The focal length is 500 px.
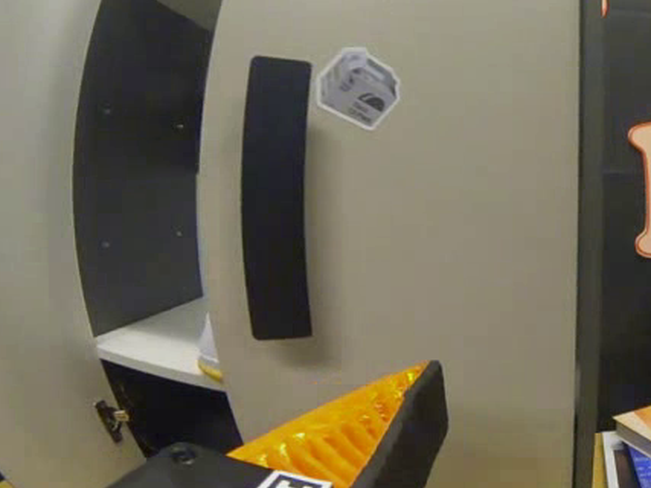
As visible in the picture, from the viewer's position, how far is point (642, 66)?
0.776m

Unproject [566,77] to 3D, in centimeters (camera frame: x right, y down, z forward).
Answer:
(17.1, -14.0, 30.2)

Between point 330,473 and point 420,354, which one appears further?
point 420,354

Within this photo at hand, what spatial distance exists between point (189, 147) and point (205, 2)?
0.233m

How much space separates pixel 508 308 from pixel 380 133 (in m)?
0.167

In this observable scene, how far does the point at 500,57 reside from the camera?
0.304 m

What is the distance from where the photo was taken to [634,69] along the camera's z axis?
783mm

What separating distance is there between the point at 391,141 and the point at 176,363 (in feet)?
1.109

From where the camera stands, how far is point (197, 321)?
63.7 cm

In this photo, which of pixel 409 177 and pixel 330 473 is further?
pixel 409 177

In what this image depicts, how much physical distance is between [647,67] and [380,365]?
90.7 centimetres

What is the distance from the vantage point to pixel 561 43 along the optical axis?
299 millimetres

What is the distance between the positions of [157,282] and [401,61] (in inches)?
19.09

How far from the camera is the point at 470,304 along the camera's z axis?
1.090 ft

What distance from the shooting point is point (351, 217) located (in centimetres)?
32.8

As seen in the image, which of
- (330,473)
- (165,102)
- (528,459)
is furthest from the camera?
(165,102)

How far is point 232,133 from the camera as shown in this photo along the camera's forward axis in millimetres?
324

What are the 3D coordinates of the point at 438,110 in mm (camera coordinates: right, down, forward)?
(74, -103, 313)

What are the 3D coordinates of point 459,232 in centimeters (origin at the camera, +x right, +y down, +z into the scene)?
(9.2, -0.9, 32.5)

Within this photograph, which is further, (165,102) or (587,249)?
(165,102)

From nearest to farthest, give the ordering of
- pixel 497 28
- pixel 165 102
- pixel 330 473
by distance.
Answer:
1. pixel 330 473
2. pixel 497 28
3. pixel 165 102

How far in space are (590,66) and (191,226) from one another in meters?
0.601

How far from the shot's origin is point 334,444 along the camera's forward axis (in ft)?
0.375
